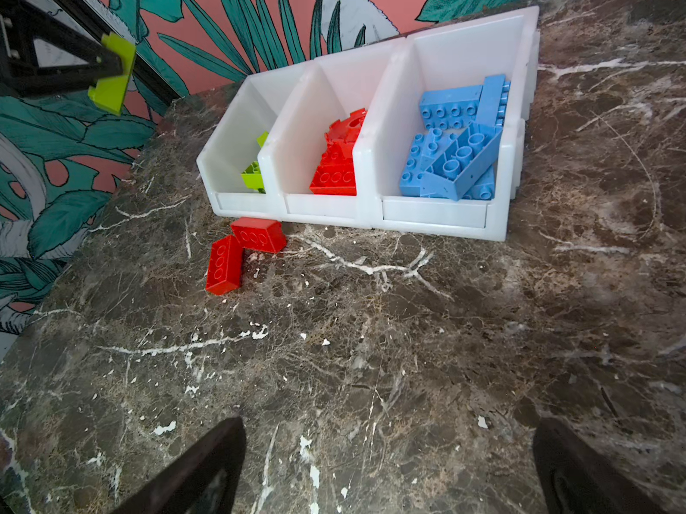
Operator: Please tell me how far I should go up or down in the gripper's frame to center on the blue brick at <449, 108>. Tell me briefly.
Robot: Move the gripper 90 millimetres up.
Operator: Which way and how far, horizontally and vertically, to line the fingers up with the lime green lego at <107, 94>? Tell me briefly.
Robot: It needs 274 millimetres to the left and 102 millimetres up.
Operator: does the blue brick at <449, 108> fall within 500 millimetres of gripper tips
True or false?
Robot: True
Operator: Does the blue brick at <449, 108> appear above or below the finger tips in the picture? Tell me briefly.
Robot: In the picture, the blue brick at <449, 108> is above the finger tips.
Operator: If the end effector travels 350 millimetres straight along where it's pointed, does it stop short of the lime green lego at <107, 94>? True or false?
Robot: False
